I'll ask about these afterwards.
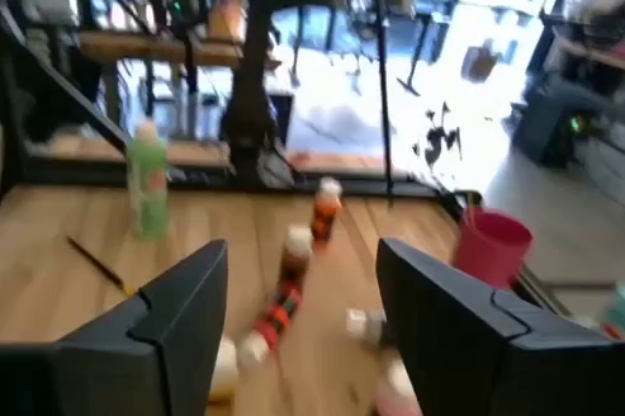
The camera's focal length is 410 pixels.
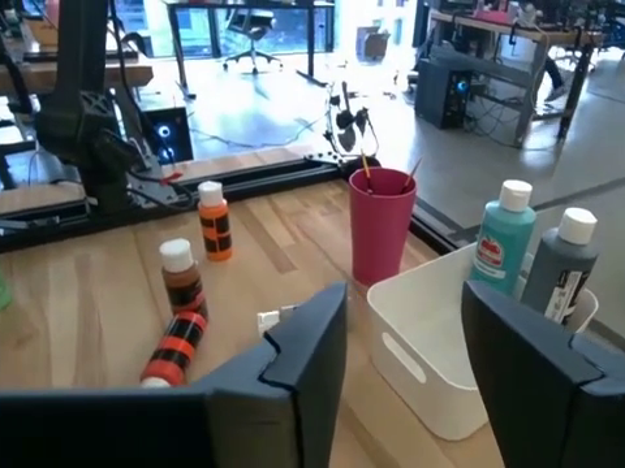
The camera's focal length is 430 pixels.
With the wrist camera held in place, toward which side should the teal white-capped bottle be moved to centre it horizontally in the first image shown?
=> right
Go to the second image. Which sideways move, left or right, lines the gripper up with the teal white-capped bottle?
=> right
